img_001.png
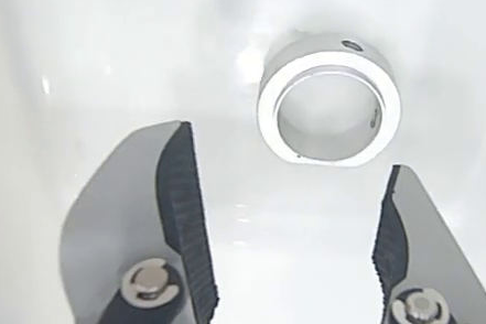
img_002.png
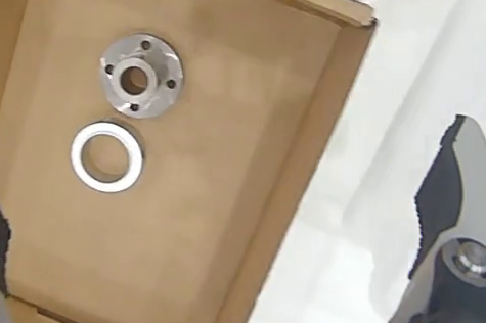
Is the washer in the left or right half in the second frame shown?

left

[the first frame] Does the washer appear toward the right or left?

right

